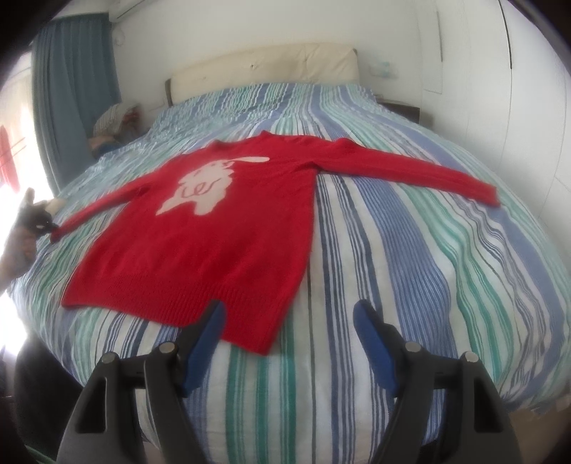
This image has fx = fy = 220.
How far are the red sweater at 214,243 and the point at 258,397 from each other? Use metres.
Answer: 0.158 metres
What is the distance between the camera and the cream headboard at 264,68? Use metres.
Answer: 1.288 metres
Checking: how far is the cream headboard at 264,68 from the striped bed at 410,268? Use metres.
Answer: 1.804 metres
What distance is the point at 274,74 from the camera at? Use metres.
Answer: 1.314 metres
